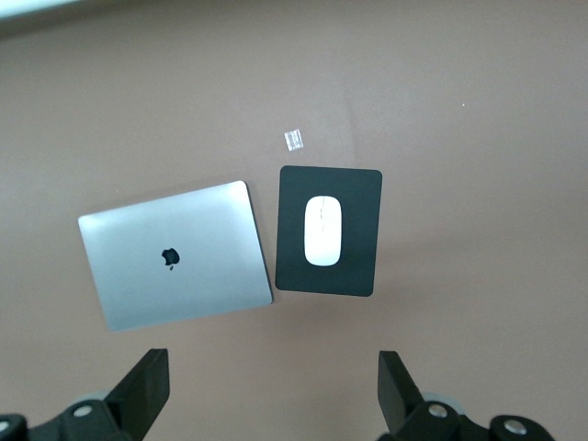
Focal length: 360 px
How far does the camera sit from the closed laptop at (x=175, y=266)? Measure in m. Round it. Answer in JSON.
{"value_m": 0.60}

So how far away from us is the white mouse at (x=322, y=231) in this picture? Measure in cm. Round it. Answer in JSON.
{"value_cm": 58}

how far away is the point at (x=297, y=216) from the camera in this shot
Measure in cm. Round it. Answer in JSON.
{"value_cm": 58}

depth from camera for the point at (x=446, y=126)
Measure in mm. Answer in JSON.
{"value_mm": 545}

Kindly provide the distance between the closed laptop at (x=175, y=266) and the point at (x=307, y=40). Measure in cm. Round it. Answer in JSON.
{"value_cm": 42}

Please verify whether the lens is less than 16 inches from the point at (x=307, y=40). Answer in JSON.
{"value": false}

